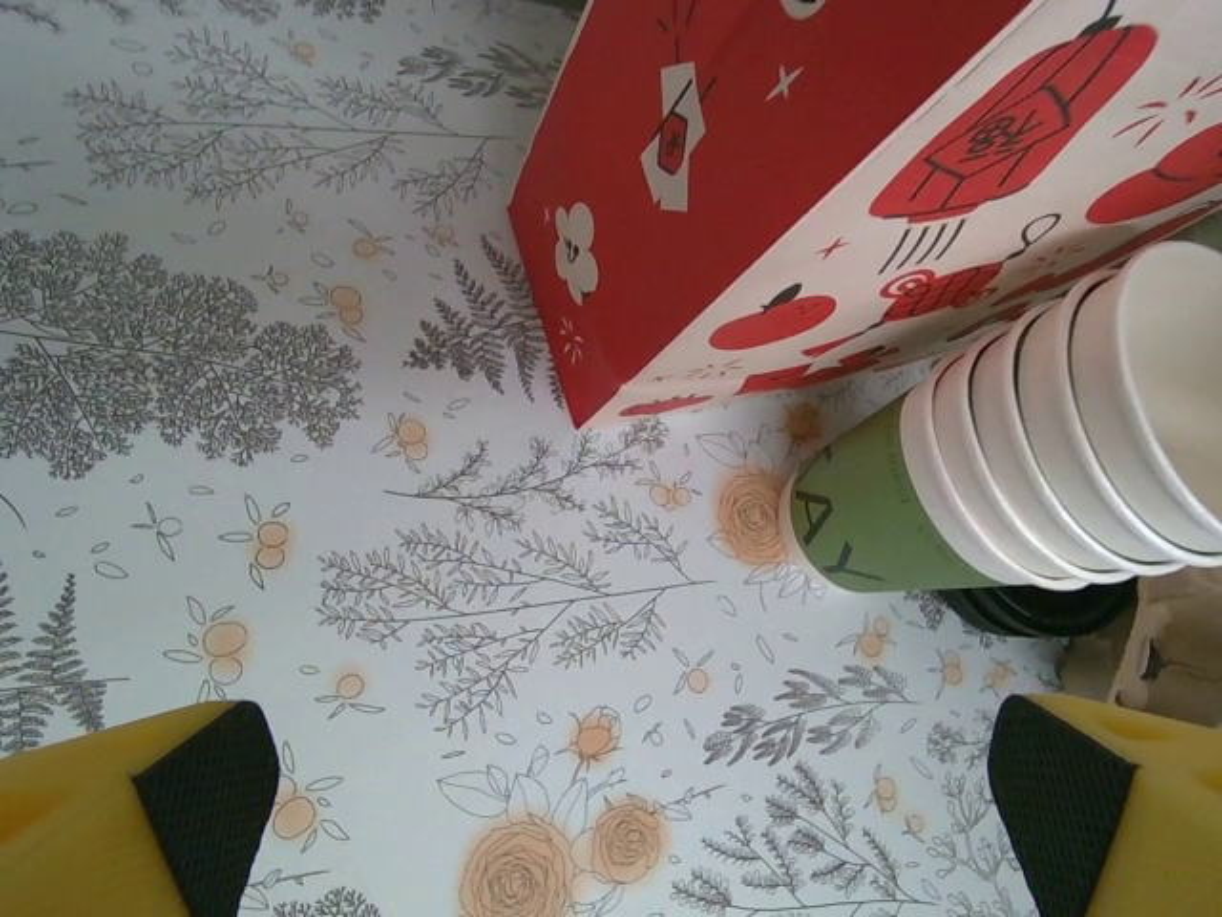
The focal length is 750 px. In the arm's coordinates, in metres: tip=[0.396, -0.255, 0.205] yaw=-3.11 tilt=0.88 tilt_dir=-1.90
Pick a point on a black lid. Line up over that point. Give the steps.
Black lid: at (1007, 610)
Where the gripper would land: (416, 734)
Offset right in the image ≈ 0.250 m
Offset up in the image ≈ 0.049 m
Image right, in the arm's axes = (cos(yaw), sin(yaw)) = (cos(-3.11), sin(-3.11)) = (-1.000, -0.032)
Image up, in the arm's axes = (-sin(yaw), cos(yaw)) = (0.032, -1.000)
Move = offset right × image right + offset up × image up = 0.250 × (-1.000, -0.032) + 0.049 × (0.032, -1.000) = (-0.248, -0.057) m
Target = tip + move = (0.396, -0.255) + (-0.248, -0.057) = (0.148, -0.312) m
Distance to move = √((-0.248)² + (-0.057)²) = 0.254 m
Lined up before moving (within 0.02 m)? 0.254 ≥ 0.02, so no
